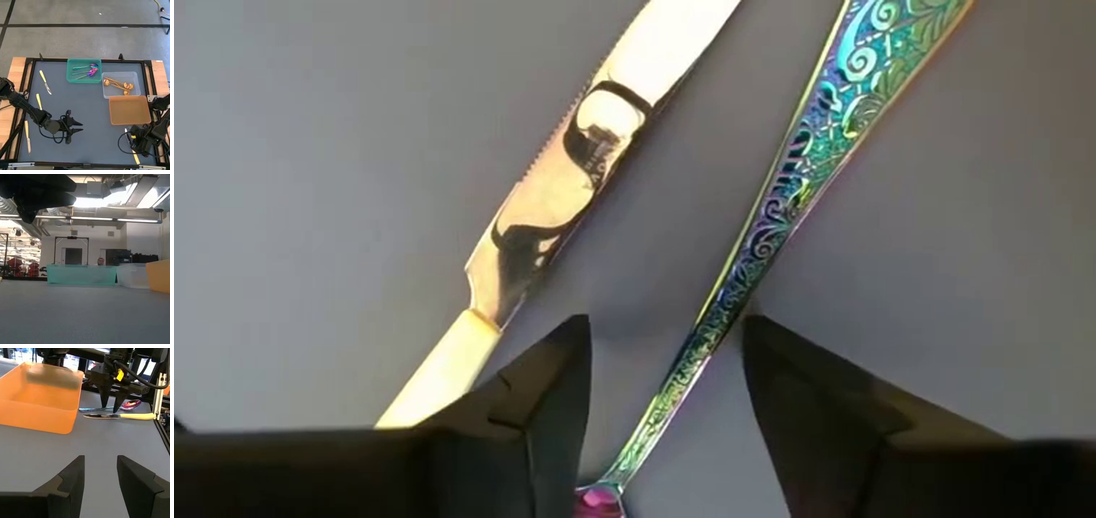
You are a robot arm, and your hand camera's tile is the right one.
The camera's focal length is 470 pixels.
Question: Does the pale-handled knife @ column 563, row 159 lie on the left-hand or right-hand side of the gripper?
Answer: Left

